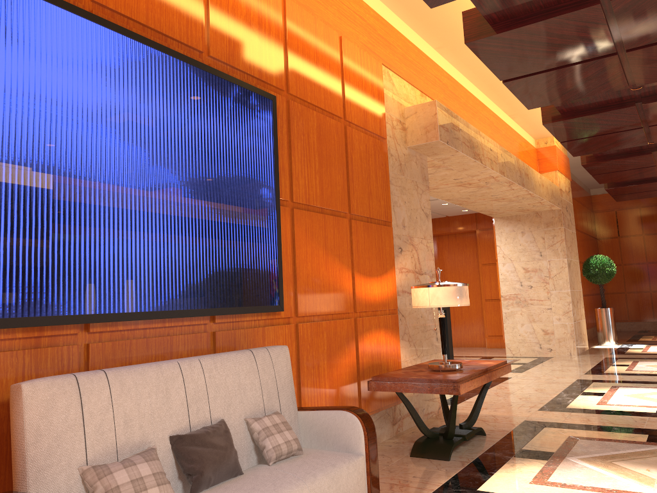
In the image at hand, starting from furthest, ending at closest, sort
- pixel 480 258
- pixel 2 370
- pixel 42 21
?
pixel 480 258
pixel 42 21
pixel 2 370

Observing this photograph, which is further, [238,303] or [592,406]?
[592,406]

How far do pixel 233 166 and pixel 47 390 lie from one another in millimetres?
1697

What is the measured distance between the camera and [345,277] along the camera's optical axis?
176 inches

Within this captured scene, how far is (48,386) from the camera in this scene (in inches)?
83.6

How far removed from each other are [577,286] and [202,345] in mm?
10006

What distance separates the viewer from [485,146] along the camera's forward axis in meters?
7.05

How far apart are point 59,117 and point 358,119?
2.89m

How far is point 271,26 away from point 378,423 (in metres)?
3.25

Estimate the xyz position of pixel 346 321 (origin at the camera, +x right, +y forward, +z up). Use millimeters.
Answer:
(137, 4410, -761)

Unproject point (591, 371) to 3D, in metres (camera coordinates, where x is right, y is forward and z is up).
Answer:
(3.86, 8.34, -2.16)

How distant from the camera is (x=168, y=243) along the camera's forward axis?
2.94m

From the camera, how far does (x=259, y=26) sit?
391cm

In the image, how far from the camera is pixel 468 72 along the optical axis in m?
7.73

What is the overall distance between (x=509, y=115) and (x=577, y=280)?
3934 millimetres

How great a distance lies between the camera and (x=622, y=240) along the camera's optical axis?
53.9ft

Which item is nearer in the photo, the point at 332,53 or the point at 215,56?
the point at 215,56

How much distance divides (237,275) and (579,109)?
17.7 ft

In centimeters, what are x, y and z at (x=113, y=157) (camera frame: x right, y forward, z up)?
(-102, 271, 32)

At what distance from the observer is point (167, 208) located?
2.95 metres

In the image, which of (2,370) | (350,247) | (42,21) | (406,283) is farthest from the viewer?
(406,283)

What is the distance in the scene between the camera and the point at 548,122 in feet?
23.5

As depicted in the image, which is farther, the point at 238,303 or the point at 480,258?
the point at 480,258
